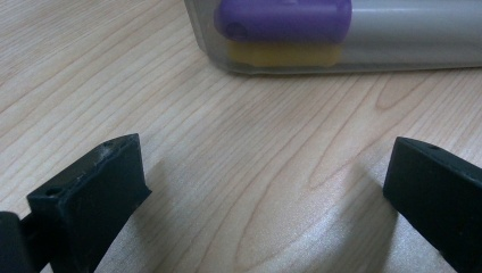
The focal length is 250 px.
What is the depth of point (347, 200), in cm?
9.6
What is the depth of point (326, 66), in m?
0.112
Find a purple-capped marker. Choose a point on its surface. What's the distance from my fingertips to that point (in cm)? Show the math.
Where the fingertips would meet: pixel (262, 153), depth ≈ 11.4 cm
Purple-capped marker: pixel (294, 21), depth ≈ 8.7 cm
Ahead = object depth − fingertip depth = 8.7 − 11.4 = -2.7 cm
Right of the fingertips ≈ 1.0 cm
Down from the fingertips ≈ -4.9 cm
Total distance = √(ahead² + right² + down²) = √((-2.7)² + 1.0² + (-4.9)²) = 5.7 cm
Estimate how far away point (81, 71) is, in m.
0.120
